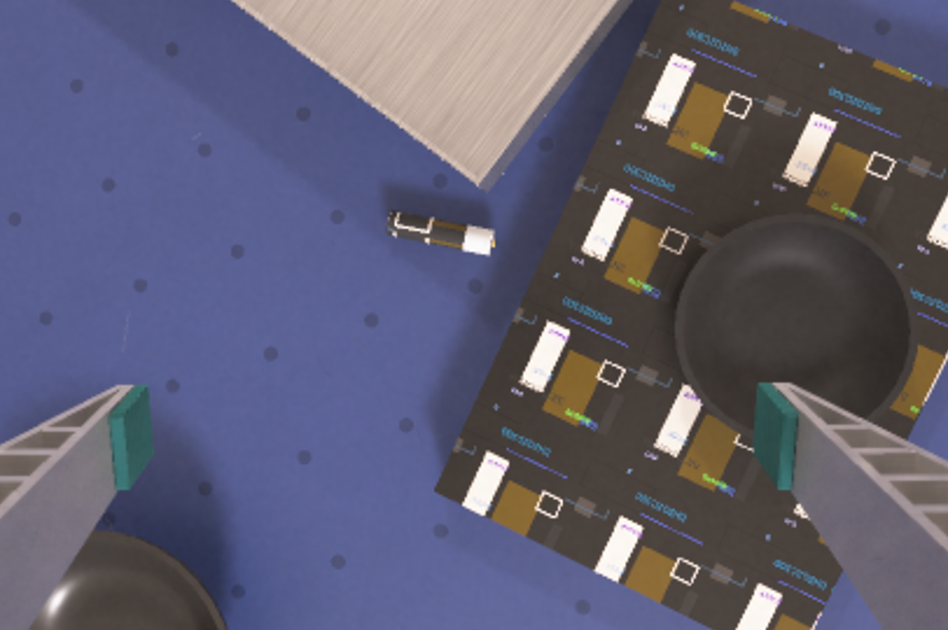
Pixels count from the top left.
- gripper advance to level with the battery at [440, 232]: 0.226 metres
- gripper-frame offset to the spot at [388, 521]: 0.025 metres to the left, 0.137 metres down and 0.210 metres forward
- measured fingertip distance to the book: 0.219 metres
